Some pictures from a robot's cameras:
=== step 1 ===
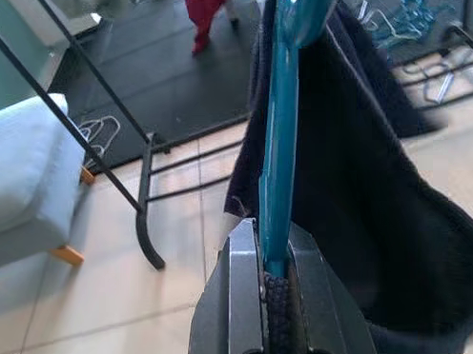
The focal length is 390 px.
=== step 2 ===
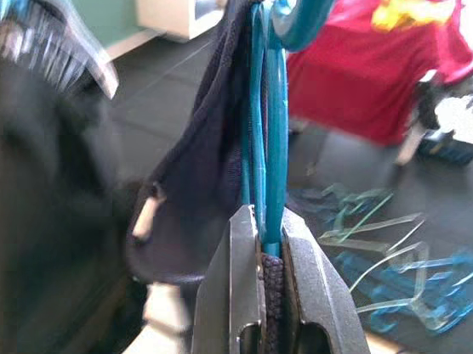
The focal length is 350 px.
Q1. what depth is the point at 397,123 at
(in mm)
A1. 1093 mm

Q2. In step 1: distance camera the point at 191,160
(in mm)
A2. 1057 mm

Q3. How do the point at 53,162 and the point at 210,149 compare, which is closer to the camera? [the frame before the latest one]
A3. The point at 53,162

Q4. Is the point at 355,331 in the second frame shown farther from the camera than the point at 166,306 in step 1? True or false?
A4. False

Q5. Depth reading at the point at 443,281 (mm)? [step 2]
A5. 981 mm

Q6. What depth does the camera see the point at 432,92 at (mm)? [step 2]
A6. 1023 mm

